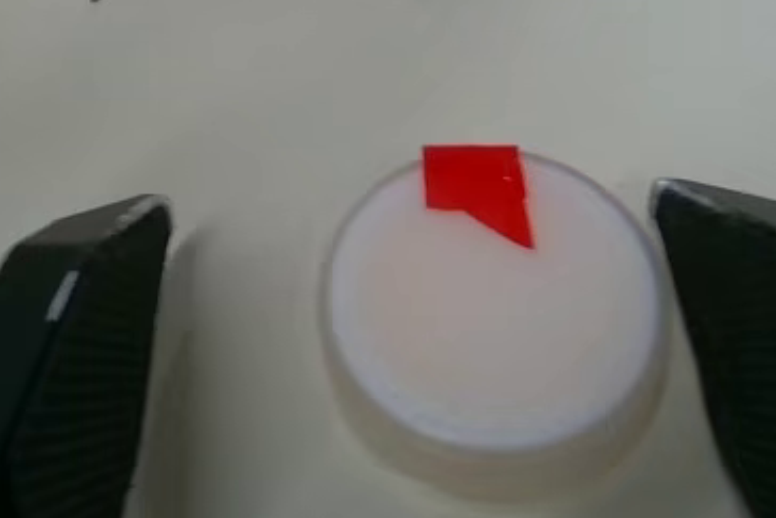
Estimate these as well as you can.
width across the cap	3.7 cm.
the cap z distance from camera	9.1 cm.
